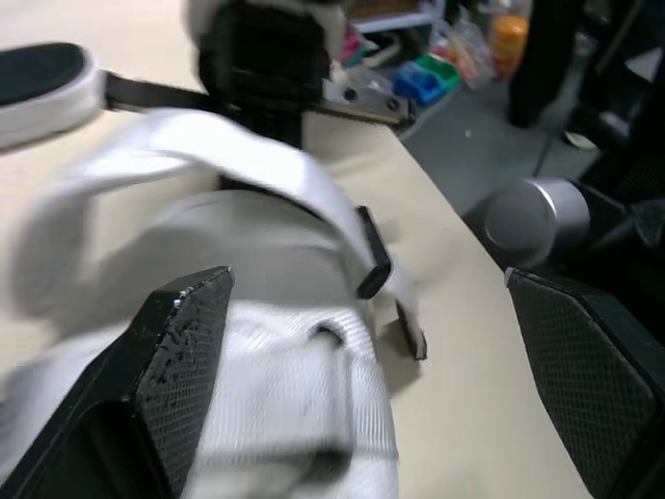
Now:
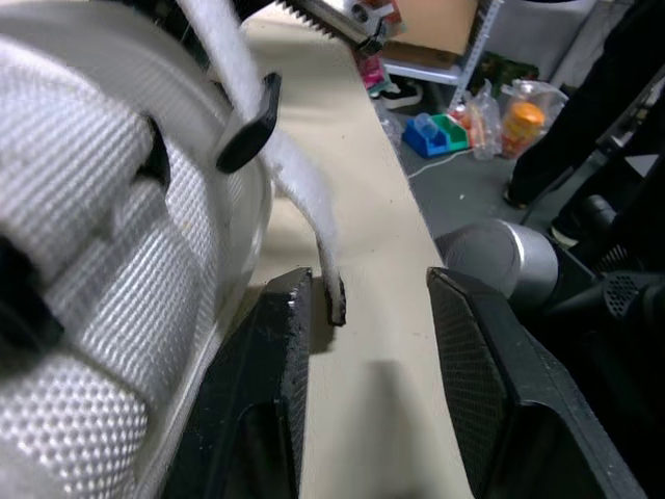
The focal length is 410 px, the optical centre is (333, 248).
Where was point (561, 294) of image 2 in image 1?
[597, 232]
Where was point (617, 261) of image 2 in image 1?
[643, 173]
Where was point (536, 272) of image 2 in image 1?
[570, 219]
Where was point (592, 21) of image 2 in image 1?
out of view
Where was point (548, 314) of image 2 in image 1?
[589, 253]
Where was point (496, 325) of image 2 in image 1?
on the gripper
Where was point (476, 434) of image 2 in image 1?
on the gripper
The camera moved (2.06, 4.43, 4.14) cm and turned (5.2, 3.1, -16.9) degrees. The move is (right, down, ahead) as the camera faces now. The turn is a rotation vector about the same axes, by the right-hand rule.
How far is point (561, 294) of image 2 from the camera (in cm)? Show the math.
Same point in image 1: (597, 232)
Lens distortion: small
Corrected for the turn = (597, 232) rotated by (-5.2, -3.1, 16.9) degrees = (557, 341)
Parallax in y = 341 - 294 = 47 px
Pixels from centre = 341 - 248 = 93 px
Depth = (focal length * move down - pixels from centre * move ahead) / parallax = (410 * 4.43 - 93 * 4.14) / 47 = (1816.3 - 385.02) / 47 = 1431.28 / 47 = 30.5 cm
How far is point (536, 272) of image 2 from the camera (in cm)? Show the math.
Same point in image 1: (570, 219)
Lens distortion: small
Corrected for the turn = (570, 219) rotated by (-5.2, -3.1, 16.9) degrees = (536, 321)
Parallax in y = 321 - 272 = 49 px
Pixels from centre = 321 - 248 = 73 px
Depth = (focal length * move down - pixels from centre * move ahead) / parallax = (410 * 4.43 - 73 * 4.14) / 49 = (1816.3 - 302.22) / 49 = 1514.08 / 49 = 30.9 cm
